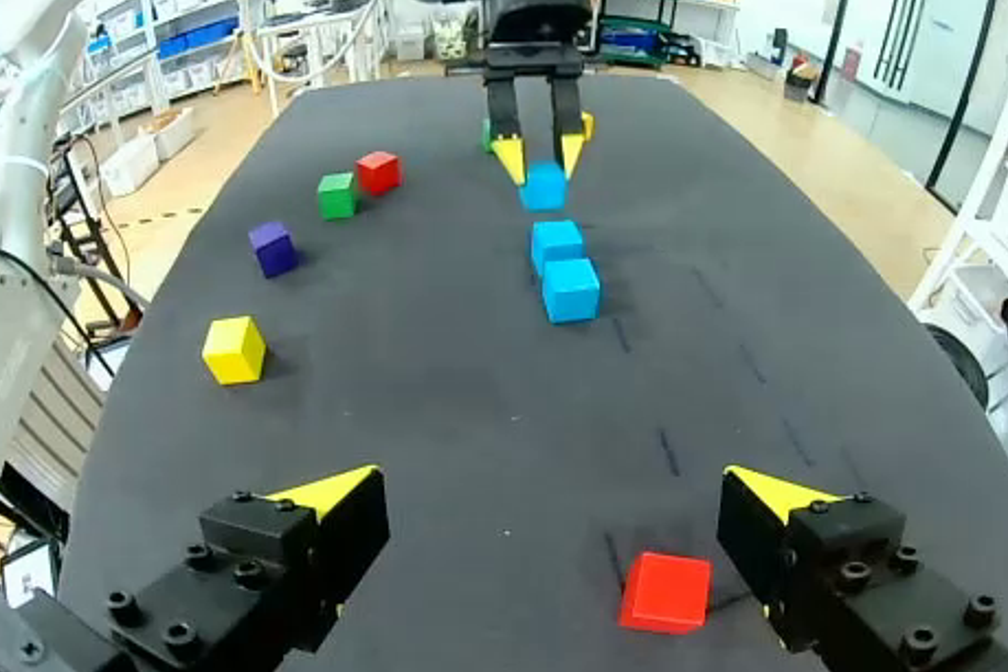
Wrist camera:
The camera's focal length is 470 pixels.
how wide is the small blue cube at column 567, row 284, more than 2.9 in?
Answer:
No.
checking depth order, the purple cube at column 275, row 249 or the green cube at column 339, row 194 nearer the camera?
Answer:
The purple cube.
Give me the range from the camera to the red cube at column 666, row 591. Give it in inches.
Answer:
6.3 in.
